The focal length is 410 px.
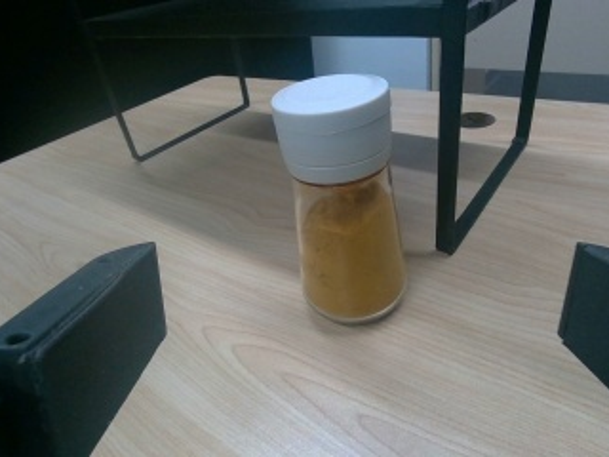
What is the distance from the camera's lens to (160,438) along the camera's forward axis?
0.768ft

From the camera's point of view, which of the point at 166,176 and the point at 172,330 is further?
the point at 166,176

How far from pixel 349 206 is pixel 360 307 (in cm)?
7.3

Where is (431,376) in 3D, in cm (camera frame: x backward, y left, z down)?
(-23.9, -7.5, 8.7)

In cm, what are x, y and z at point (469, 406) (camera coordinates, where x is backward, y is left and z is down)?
(-21.9, -9.0, 9.7)

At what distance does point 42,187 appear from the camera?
21.64 inches

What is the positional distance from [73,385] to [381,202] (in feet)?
0.636

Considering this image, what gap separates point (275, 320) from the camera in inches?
11.62

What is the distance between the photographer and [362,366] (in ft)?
0.825

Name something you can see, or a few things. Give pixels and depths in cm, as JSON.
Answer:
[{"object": "spice jar", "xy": [347, 200], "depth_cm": 22.9}]

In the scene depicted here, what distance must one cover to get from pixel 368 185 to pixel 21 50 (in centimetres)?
89.3

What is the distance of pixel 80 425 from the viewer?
0.222ft

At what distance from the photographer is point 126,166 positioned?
0.567 meters

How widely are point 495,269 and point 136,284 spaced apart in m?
0.280

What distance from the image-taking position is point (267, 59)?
4.175 feet

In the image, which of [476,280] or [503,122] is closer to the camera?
[476,280]

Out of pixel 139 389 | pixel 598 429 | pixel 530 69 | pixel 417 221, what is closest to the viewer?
pixel 598 429

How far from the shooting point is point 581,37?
134.4 centimetres
